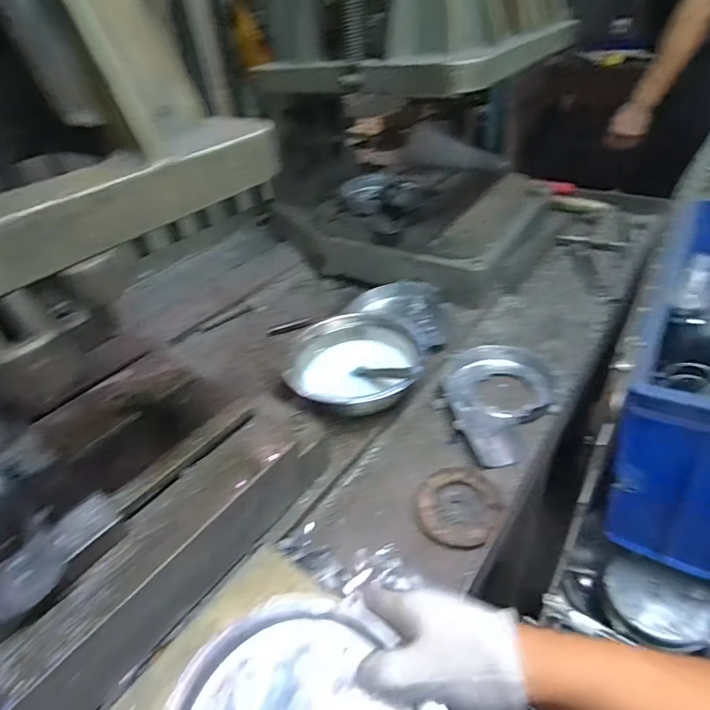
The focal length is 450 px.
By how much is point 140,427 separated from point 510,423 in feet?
1.460

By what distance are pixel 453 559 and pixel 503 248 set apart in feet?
1.864

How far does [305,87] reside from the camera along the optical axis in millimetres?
682

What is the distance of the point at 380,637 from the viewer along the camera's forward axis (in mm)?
291

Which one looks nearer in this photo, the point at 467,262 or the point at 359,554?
the point at 359,554

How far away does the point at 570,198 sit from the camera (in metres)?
1.034

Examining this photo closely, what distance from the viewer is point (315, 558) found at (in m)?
0.473

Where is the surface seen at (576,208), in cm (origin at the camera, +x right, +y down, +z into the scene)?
(50.7, -33.5, 103.1)

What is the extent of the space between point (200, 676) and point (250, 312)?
681 millimetres

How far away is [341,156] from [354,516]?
0.810m

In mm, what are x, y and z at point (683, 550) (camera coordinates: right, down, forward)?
(421, 250, 577)

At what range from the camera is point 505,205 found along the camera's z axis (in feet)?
3.027

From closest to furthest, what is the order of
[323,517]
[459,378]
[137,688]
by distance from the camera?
[137,688] < [323,517] < [459,378]

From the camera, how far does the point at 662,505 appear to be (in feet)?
1.837

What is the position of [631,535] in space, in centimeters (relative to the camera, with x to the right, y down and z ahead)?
(37.0, 24.2, 60.2)

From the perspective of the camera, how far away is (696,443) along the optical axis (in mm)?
479

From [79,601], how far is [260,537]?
0.536 ft

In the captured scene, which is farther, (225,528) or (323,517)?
(323,517)

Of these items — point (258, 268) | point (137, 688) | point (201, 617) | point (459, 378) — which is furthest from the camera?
point (258, 268)

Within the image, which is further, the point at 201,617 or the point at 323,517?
the point at 323,517

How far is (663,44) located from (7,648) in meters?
1.782

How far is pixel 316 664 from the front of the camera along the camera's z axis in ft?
0.985

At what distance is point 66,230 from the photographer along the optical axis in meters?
0.251
